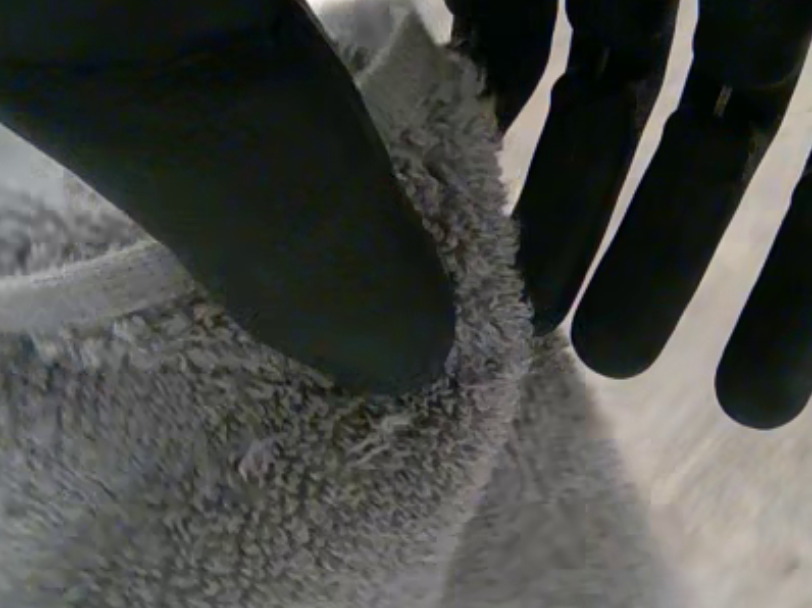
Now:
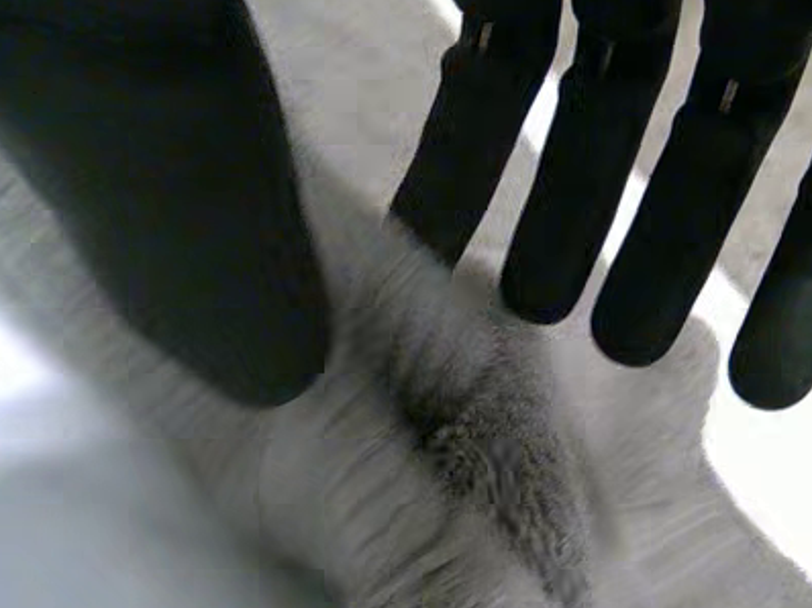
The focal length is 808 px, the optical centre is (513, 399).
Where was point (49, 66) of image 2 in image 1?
on the gripper
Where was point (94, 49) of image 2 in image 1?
on the gripper
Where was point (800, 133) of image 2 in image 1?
out of view
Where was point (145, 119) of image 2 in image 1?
on the gripper
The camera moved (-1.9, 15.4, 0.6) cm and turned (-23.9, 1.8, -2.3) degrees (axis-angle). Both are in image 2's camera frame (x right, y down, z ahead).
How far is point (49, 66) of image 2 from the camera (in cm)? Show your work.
Match in image 1: it moves with the camera, so can't triangulate
Depth by eye ≈ 5.6 cm
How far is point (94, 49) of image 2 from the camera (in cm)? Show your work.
Match in image 1: it moves with the camera, so can't triangulate
Depth by eye ≈ 5.6 cm
